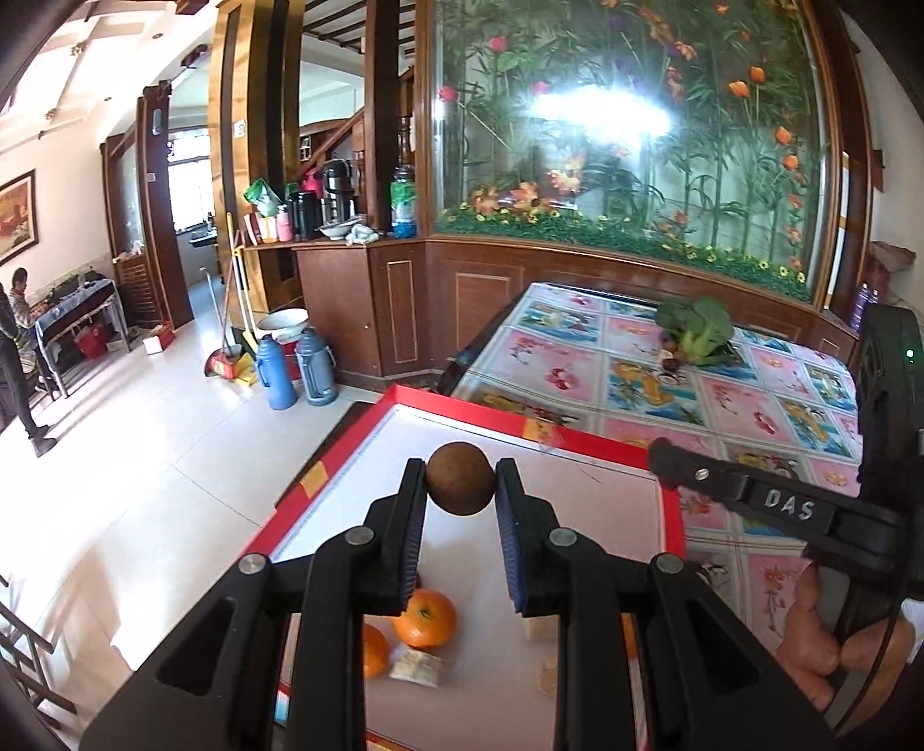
Give the pixel coordinates of a red-rimmed white tray. 673,509
Point to the leafy green vegetable, then give the depth in m. 696,327, 0.415 m
Point to a round brown fruit. 461,478
